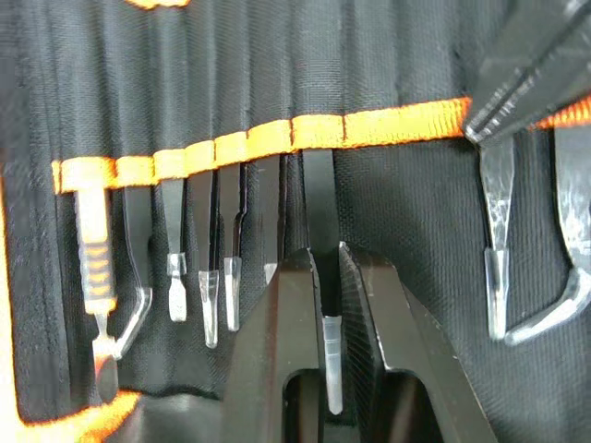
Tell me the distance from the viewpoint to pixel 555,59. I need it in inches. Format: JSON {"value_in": 3.2}
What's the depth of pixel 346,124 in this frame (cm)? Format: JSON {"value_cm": 10.5}
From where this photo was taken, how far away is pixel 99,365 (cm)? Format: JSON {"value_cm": 12.2}
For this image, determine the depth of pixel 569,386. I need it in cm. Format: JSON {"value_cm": 8.9}
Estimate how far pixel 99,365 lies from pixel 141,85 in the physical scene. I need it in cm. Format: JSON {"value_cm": 9.5}
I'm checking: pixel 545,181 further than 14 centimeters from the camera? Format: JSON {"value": false}
